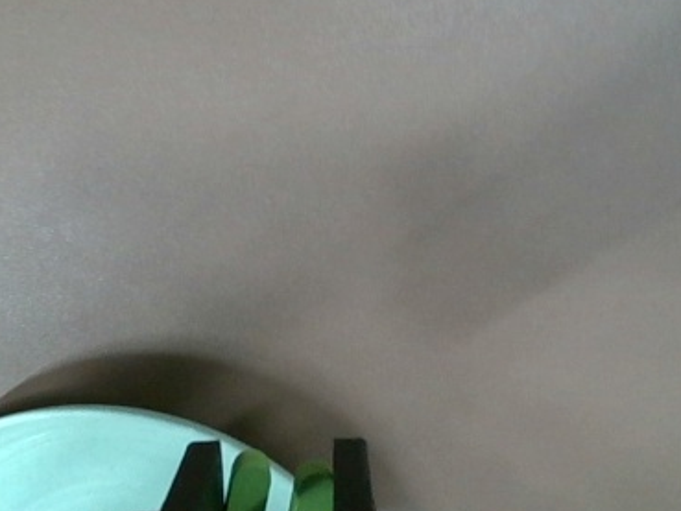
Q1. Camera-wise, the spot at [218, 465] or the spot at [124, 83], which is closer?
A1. spot at [218, 465]

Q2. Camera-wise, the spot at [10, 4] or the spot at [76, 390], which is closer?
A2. spot at [10, 4]

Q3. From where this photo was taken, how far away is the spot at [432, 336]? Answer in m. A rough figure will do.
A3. 0.23

